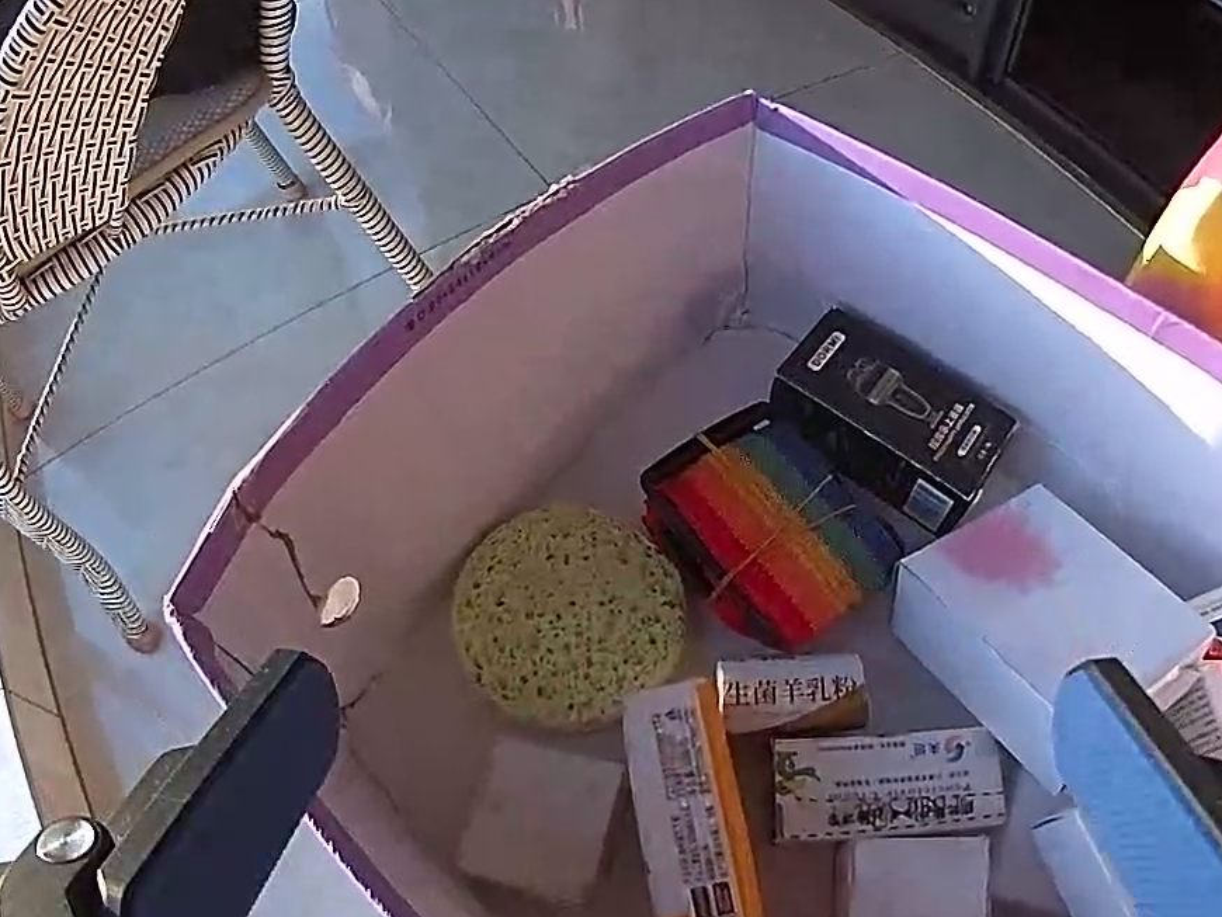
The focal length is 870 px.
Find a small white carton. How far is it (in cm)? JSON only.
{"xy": [1023, 593], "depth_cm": 25.8}
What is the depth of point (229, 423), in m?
0.841
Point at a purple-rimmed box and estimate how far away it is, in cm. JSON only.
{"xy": [648, 295], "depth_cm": 29.6}
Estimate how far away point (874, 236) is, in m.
0.279
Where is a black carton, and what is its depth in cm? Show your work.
Pixel: (905, 429)
Edges: (792, 353), (984, 481)
Apparent size = sqrt((984 - 792)**2 + (481 - 353)**2) = 231 px
Physical size ~ 8.2 cm
Distance from the camera = focal length * physical size / apparent size = 870 * 8.2 / 231 = 30.9 cm
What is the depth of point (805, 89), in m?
1.160
